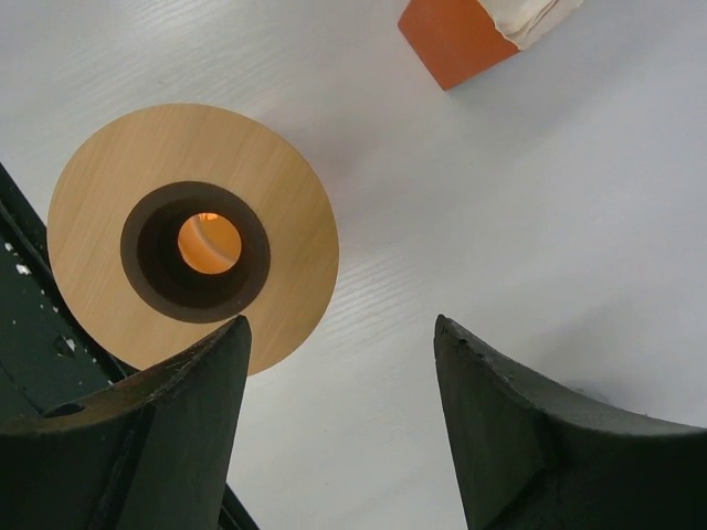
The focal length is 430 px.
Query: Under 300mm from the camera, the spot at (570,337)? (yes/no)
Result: no
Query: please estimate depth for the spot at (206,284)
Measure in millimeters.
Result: 198mm
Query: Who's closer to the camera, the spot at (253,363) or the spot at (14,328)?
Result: the spot at (253,363)
